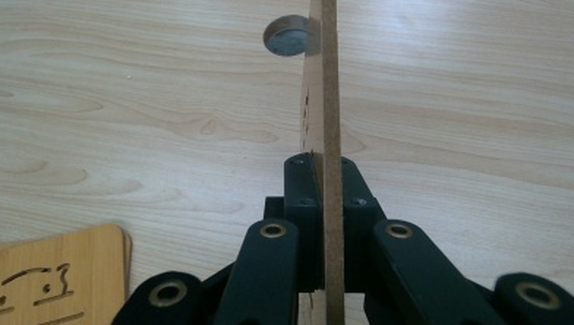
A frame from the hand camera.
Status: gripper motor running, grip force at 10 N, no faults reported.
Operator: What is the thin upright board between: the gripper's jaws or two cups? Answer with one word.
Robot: Jaws
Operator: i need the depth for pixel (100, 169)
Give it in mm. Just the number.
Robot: 258
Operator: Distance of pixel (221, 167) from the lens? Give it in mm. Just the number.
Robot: 245
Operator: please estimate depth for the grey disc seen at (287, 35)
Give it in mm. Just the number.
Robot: 310
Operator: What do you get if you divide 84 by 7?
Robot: Dividing 84 by 7 gives 12.
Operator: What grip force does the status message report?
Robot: The reported grip force is 10 N.
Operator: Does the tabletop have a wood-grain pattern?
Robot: Yes, the tabletop has a pale wood-grain pattern.
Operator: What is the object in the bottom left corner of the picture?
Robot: It is a light brown wooden panel with a rounded corner and dark cut-out lines.
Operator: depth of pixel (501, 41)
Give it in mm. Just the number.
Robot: 257
